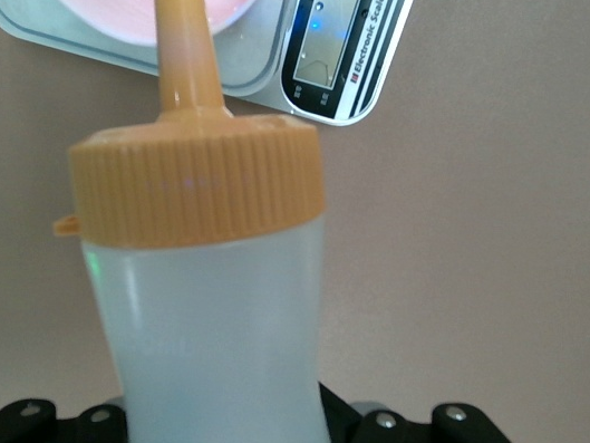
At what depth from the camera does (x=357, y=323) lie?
0.31 m

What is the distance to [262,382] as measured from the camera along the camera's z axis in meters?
0.08

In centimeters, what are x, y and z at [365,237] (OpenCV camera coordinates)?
(4.5, 1.0, 28.3)

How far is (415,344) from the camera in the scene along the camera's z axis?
1.041 feet

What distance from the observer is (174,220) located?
0.07 meters

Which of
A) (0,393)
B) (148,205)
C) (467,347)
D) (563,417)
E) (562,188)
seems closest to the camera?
(148,205)

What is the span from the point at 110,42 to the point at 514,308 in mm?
296

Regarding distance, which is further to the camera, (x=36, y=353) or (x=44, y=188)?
(x=36, y=353)

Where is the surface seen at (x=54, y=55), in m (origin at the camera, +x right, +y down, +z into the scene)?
(-0.141, -0.097, 0.245)

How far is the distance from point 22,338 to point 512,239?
37.5cm

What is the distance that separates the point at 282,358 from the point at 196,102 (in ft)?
0.17

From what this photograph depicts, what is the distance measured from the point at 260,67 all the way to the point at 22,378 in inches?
13.30

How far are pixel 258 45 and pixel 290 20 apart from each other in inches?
0.79

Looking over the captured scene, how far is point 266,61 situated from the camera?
21.0 cm

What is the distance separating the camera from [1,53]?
246mm

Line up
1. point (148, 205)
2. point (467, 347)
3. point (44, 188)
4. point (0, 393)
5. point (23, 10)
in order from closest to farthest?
point (148, 205), point (23, 10), point (44, 188), point (467, 347), point (0, 393)

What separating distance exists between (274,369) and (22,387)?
38.6 centimetres

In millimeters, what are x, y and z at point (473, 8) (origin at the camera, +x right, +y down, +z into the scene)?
(92, -110, 223)

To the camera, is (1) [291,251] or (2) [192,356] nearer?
(2) [192,356]

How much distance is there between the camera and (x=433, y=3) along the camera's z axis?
22.4cm

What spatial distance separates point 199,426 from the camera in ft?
0.26

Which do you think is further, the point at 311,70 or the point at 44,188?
the point at 44,188

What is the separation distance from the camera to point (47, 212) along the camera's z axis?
0.951 feet
